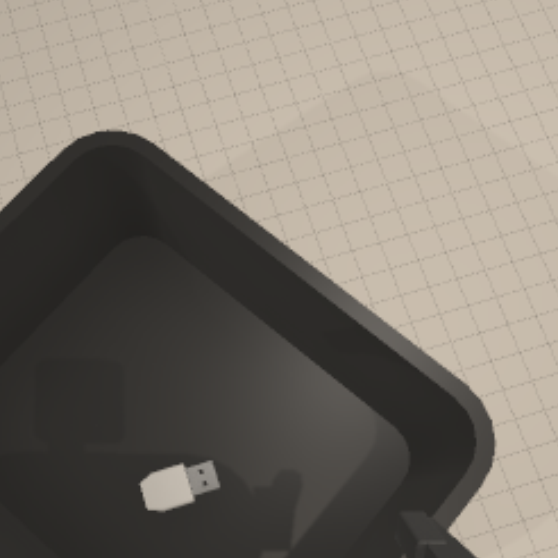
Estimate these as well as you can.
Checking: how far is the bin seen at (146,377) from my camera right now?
8.3 inches

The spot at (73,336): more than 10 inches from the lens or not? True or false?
false

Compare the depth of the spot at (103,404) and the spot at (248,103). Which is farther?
the spot at (248,103)

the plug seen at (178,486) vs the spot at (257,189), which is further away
the spot at (257,189)

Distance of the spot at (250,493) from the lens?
7.6 inches

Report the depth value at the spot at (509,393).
9.0 inches

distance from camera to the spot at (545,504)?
8.1 inches

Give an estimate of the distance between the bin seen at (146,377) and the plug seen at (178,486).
2.1 inches

